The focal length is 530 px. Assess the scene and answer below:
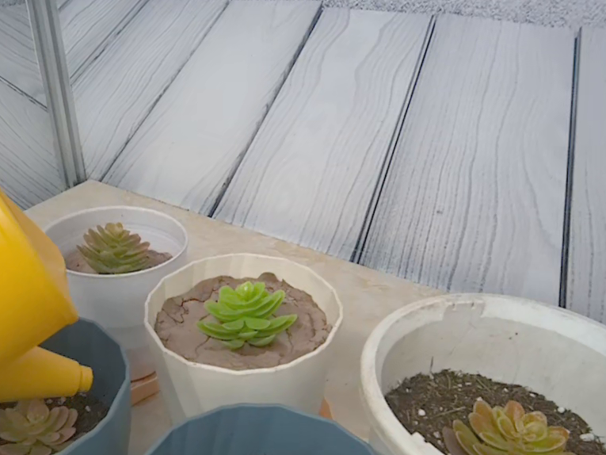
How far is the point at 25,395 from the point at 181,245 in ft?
0.738

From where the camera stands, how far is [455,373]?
0.358m

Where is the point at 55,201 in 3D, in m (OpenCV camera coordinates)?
(-0.378, -0.037, 0.784)

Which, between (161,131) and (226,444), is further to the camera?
(161,131)

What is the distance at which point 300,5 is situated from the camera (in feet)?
2.167

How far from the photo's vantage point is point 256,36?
0.695m

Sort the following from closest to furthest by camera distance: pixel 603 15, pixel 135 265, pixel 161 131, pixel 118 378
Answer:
pixel 118 378, pixel 135 265, pixel 603 15, pixel 161 131

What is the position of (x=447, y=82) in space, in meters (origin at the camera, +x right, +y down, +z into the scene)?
(0.137, -0.127, 0.609)

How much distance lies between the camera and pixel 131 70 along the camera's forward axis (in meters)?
0.790

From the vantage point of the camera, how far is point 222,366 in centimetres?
32.8

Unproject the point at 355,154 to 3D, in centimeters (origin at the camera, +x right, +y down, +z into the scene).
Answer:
(5.4, -7.1, 67.1)

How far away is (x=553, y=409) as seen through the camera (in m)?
0.341

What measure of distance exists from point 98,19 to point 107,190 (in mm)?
220

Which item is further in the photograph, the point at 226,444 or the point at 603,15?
the point at 603,15

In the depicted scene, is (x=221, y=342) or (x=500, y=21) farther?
(x=500, y=21)

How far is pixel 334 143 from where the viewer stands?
679mm

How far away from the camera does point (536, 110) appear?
577 millimetres

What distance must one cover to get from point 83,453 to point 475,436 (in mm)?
214

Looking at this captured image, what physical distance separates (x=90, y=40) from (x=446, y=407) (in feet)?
2.363

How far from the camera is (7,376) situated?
235 millimetres

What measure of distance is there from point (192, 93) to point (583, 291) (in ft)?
1.683

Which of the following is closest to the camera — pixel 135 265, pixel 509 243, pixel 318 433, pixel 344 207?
pixel 318 433

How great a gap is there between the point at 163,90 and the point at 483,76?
41.3 cm
